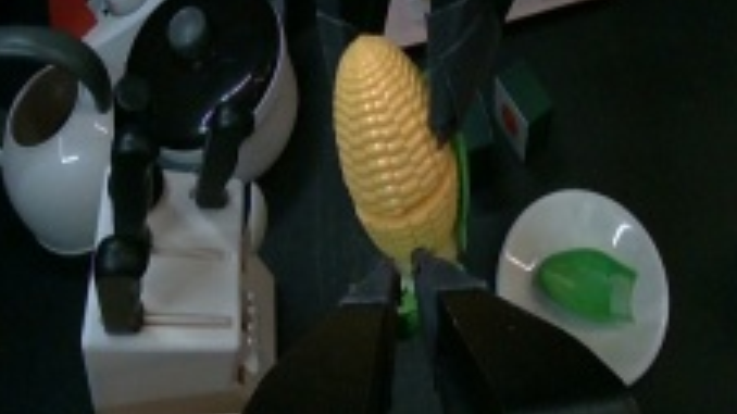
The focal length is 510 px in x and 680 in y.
From one end to the other, the green corn husk is roughly 6cm.
